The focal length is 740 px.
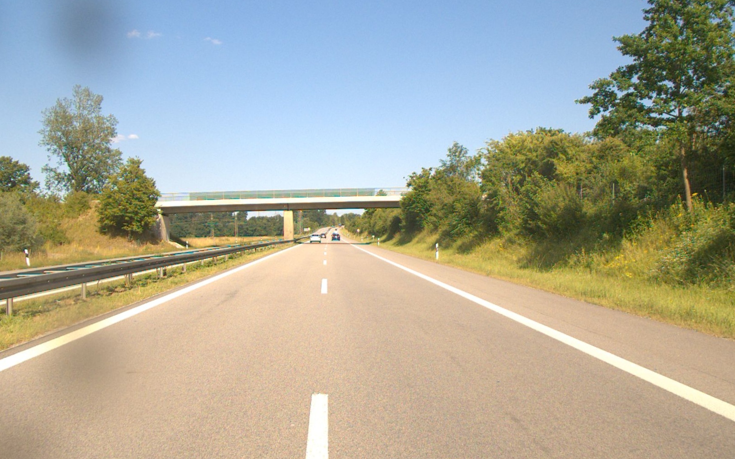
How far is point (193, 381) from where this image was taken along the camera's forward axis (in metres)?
7.54

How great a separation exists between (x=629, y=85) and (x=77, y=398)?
23052 mm

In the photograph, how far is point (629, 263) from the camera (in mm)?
25769

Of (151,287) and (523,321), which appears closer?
(523,321)

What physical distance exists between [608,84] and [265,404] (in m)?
21.8

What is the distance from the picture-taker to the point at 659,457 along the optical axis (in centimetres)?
515

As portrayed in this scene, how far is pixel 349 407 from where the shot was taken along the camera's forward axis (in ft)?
21.4

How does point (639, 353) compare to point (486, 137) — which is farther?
point (486, 137)

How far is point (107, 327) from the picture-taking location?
11801 millimetres

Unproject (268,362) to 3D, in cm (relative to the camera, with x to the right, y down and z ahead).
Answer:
(-116, 150, 868)

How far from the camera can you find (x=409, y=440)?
212 inches

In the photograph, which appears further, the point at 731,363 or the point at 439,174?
the point at 439,174

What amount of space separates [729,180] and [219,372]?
2408 centimetres

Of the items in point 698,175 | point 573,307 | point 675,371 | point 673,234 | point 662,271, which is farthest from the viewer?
point 698,175

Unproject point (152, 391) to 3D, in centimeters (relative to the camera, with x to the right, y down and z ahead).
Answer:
(-208, 149, 706)

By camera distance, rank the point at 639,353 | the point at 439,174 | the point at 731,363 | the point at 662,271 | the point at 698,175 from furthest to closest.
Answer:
1. the point at 439,174
2. the point at 698,175
3. the point at 662,271
4. the point at 639,353
5. the point at 731,363

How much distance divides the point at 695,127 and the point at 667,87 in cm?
169

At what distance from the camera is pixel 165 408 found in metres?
6.40

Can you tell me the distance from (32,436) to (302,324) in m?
6.97

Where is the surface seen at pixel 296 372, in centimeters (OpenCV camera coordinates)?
(-78, 151, 811)

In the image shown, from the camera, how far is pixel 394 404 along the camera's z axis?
6531 mm

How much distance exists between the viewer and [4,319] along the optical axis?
11627 millimetres

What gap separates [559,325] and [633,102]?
16.6m
